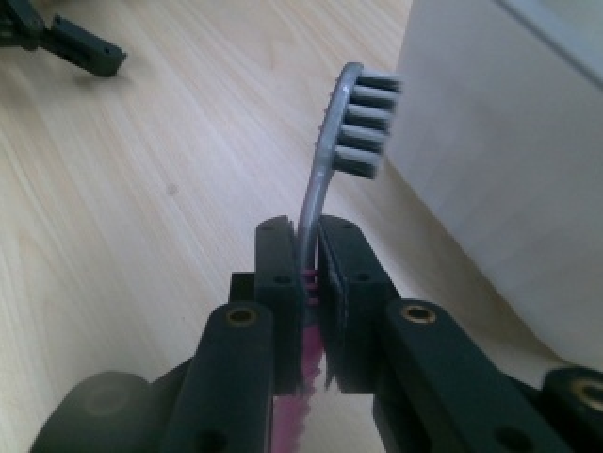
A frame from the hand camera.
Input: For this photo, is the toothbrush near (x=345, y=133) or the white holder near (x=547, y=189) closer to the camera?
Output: the toothbrush
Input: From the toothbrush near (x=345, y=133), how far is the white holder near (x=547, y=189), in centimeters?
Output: ~6.8 cm
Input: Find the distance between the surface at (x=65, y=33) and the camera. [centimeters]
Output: ~20.8 cm
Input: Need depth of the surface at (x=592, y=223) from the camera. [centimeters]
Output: ~11.9 cm
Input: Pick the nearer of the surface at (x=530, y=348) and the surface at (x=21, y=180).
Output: the surface at (x=530, y=348)
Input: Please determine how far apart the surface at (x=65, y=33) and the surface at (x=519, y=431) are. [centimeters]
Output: ~25.4 cm
